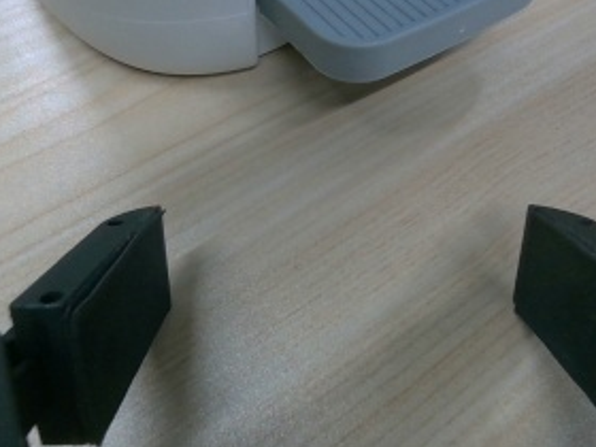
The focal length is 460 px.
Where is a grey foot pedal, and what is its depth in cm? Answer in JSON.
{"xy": [371, 5], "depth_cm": 10.8}
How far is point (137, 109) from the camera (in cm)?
13.3
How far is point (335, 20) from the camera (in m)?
0.106
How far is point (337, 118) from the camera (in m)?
0.133
